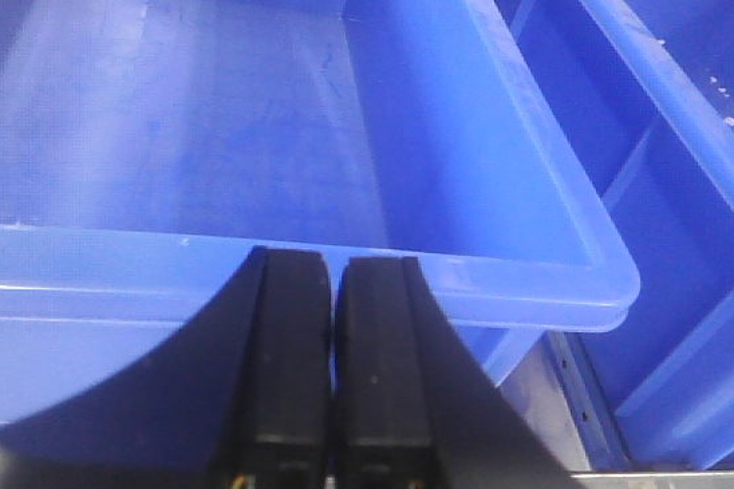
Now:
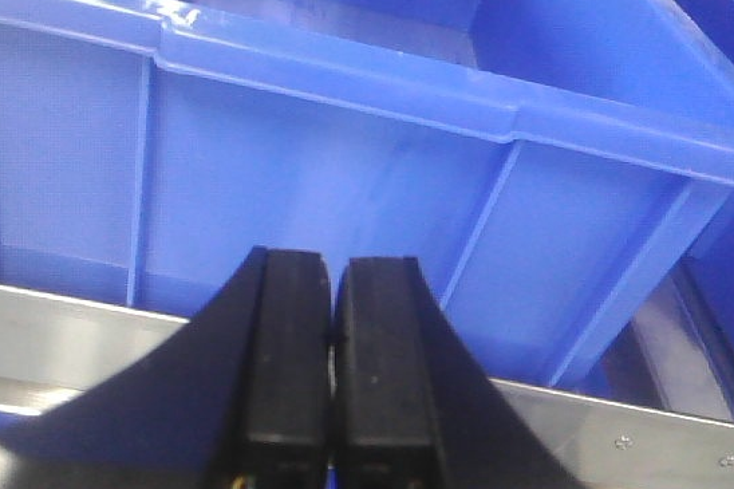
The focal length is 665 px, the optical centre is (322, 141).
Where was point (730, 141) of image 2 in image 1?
[553, 284]
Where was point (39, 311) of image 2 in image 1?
out of view
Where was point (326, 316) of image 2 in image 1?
on the gripper
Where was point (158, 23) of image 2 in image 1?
out of view
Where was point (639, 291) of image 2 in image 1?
hidden
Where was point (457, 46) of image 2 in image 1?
[330, 35]
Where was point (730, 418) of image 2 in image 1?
[588, 463]
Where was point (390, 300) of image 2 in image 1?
on the gripper
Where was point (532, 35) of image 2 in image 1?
[394, 47]
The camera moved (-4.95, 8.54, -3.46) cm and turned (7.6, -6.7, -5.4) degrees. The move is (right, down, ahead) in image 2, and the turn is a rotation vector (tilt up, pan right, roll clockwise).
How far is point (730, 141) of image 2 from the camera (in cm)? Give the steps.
Same point in image 1: (553, 284)
Lens distortion: small
Corrected for the turn = (553, 284) rotated by (-7.6, 6.7, 5.4) degrees = (636, 417)
Disparity in y = 417 - 141 = 276 px
Pixels from centre = 417 - 141 = 276 px
Depth = (focal length * move down - pixels from centre * move ahead) / disparity = (665 * 8.54 - 276 * (-3.46)) / 276 = (5679.1 - (-954.96)) / 276 = 6634.06 / 276 = 24.0 cm
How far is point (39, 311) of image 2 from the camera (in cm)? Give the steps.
Same point in image 1: out of view, so can't triangulate
Estimated depth ≈ 29.7 cm
